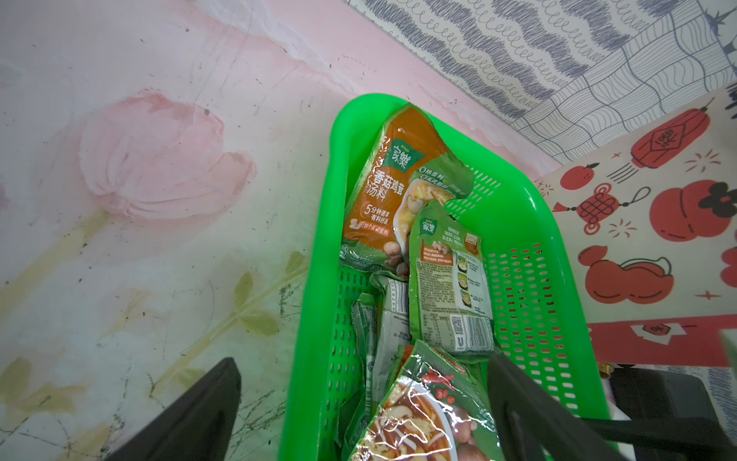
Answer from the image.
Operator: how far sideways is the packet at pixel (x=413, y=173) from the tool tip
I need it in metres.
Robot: 0.049 metres to the right
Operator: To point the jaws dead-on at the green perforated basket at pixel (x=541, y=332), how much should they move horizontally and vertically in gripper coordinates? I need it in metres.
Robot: 0.174 metres to the right, 0.114 metres down
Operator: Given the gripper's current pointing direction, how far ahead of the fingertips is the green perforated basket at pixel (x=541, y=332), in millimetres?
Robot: ~118 millimetres
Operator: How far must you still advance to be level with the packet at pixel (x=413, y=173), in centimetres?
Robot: ~18.9 centimetres
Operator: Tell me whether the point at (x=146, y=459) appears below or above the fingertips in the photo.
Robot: below
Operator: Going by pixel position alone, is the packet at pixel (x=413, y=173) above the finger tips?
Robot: yes
